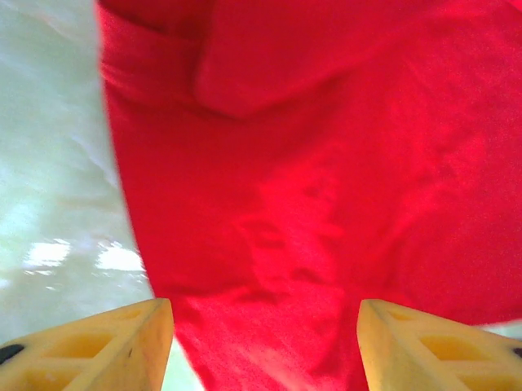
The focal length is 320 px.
Operator: I want to know the distance between the gripper fingertips and the red cloth near (310, 204). [cm]
Robot: Right now, the red cloth near (310, 204) is 11 cm from the gripper tips.
